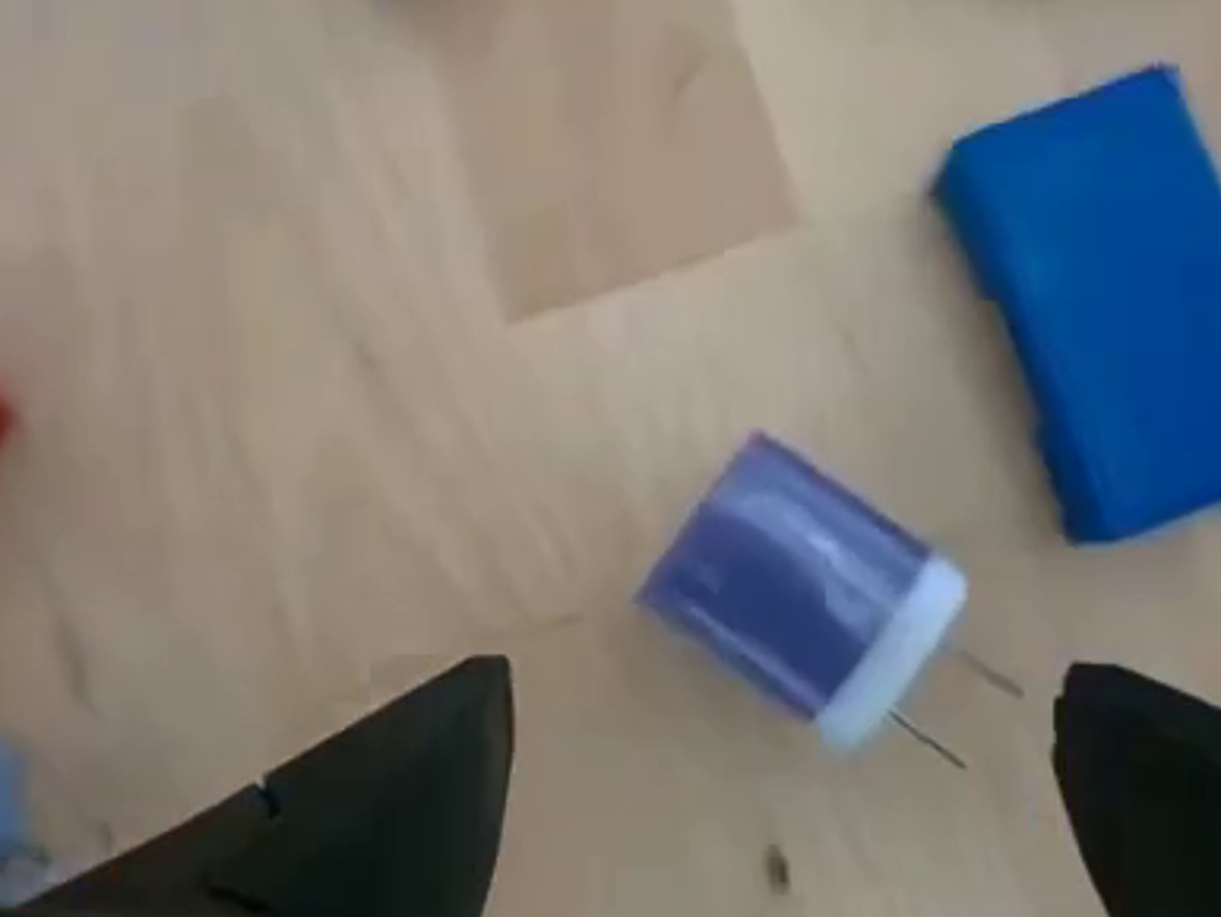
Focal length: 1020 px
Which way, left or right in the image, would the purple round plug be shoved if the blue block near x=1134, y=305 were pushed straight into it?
left
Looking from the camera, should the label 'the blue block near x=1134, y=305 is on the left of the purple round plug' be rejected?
yes
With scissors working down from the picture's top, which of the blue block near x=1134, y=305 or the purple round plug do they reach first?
the blue block
